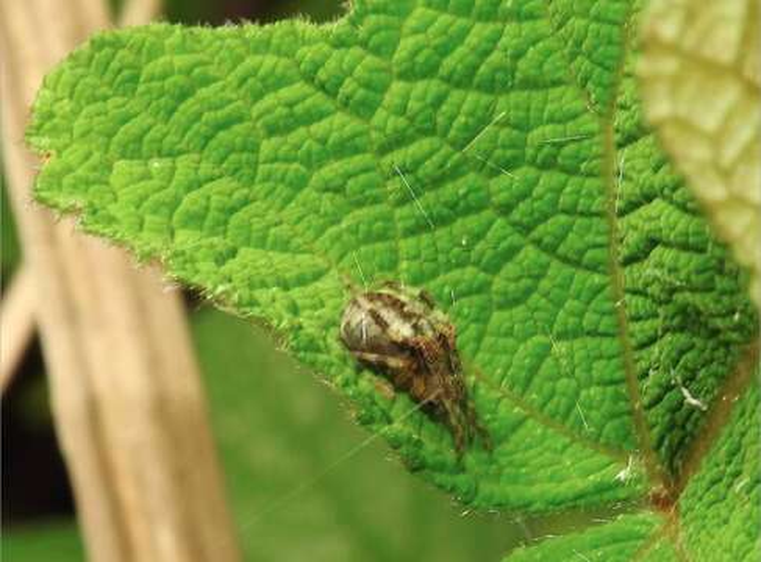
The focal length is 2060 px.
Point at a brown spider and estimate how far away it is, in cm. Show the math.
Position in the image: (413, 353)
Edge pixels: (364, 292), (488, 445)
Apparent size = sqrt((488 - 364)^2 + (445 - 292)^2) = 197 px
Physical size: about 1.2 cm
Distance from the camera = focal length * physical size / apparent size = 2060 * 1.2 / 197 = 12.5 cm
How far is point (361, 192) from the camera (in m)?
0.125
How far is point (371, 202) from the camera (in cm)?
12.5
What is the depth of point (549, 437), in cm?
12.5
